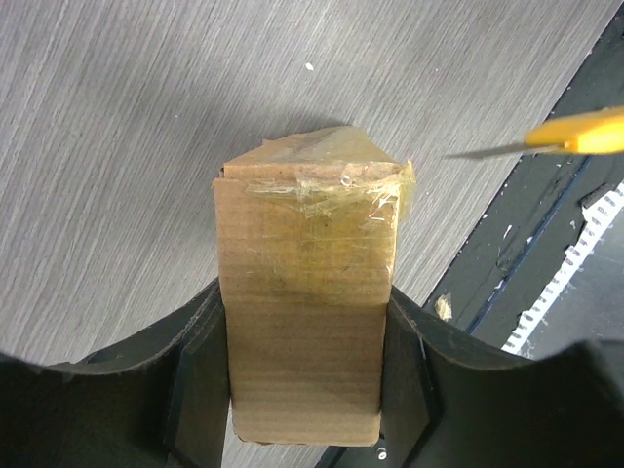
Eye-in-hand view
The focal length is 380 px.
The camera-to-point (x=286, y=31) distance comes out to 25.3 cm.
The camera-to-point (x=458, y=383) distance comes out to 6.2 cm.
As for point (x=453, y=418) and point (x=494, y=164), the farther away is point (x=494, y=164).
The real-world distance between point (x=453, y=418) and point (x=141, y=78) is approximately 25.8 cm.
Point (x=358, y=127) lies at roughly 28.2 cm from the camera.
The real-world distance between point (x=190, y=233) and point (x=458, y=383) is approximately 24.5 cm.
